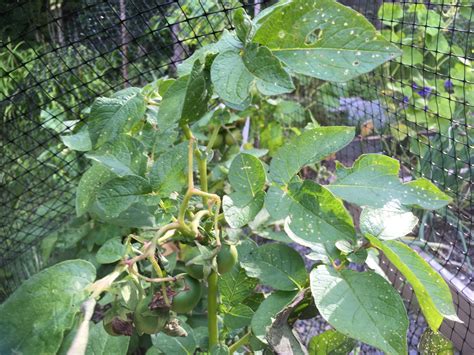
How far off is the thick green stem at (212, 309) from the round green fruit at (187, 295)?
Options: 0.06 m | 0.03 m
0.06 m
How long do you think the round green fruit at (187, 295) is?
Options: 0.02 m | 0.01 m
0.02 m
How far is the thick green stem at (212, 309) from me, looking through this camera?
Options: 0.08 m | 0.14 m | 0.27 m | 0.49 m
0.49 m
The round green fruit at (187, 295) — depth?
Options: 1.91 m | 0.21 m | 0.91 m | 0.43 m
0.43 m
